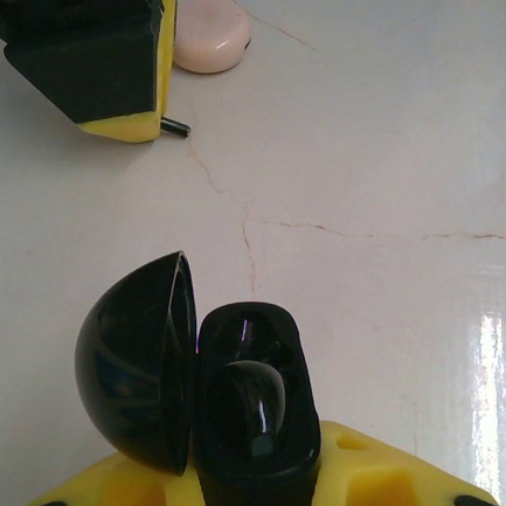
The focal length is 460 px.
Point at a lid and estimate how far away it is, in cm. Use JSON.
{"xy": [138, 335], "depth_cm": 6.6}
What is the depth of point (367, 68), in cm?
25.9
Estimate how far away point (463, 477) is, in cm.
16.5
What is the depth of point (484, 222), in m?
0.213
